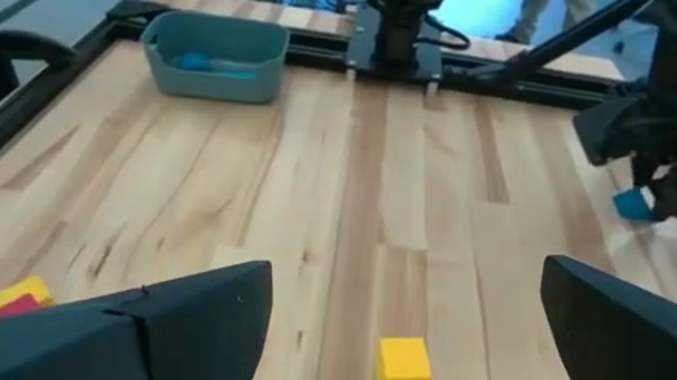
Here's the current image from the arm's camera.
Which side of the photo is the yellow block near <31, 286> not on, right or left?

right

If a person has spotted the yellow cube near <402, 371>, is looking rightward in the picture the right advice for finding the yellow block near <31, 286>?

no

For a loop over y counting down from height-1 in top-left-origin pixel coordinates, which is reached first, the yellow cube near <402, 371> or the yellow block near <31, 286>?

the yellow cube

